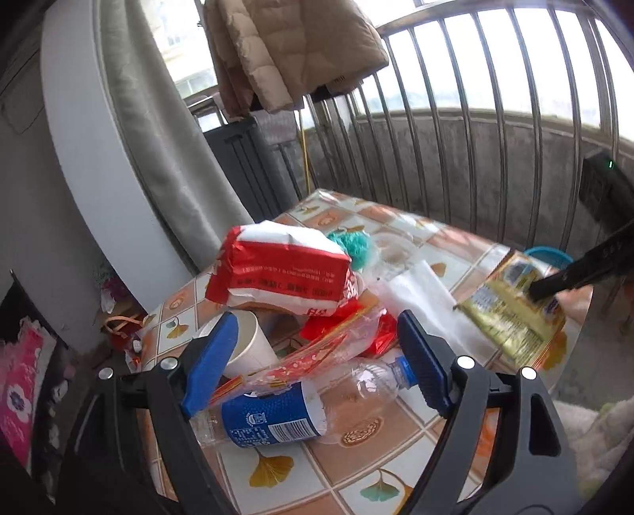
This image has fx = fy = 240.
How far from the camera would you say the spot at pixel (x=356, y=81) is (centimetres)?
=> About 79.2cm from the camera.
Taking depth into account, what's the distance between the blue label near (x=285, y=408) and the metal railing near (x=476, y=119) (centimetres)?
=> Approximately 102.6cm.
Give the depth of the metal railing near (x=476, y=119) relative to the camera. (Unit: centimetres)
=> Maybe 67.4cm.
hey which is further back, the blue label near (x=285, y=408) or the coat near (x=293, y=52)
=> That's the coat.
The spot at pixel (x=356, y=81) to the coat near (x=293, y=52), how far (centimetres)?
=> 27.9cm or so.
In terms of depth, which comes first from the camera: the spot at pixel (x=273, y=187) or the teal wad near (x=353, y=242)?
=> The teal wad near (x=353, y=242) is closer to the camera.
